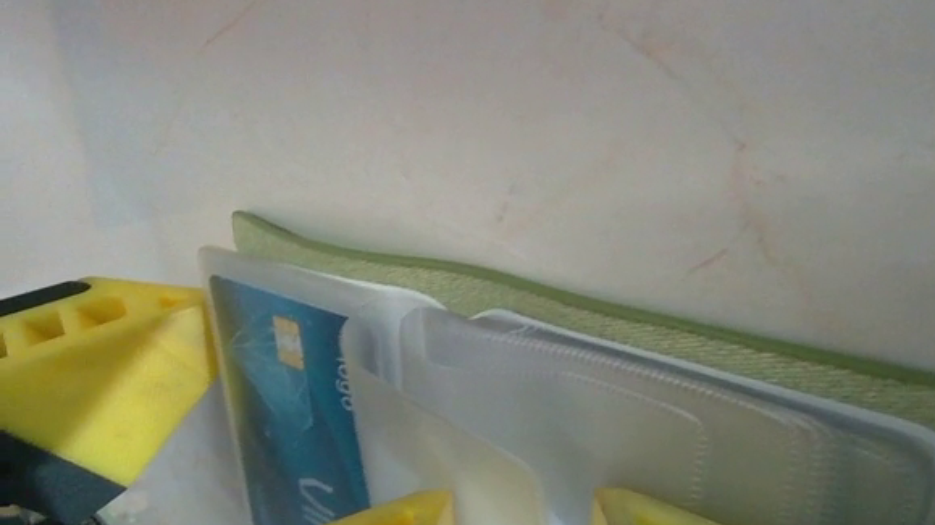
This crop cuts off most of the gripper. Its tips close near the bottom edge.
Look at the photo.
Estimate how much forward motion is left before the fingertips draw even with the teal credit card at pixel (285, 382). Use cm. Close to 4.6 centimeters.
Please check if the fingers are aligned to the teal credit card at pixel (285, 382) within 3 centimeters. no
